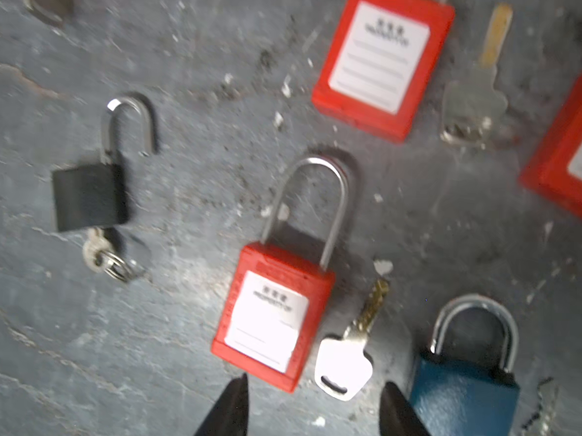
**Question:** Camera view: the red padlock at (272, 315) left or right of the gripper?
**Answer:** Left.

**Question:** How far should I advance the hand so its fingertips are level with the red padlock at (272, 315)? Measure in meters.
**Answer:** 0.038 metres.

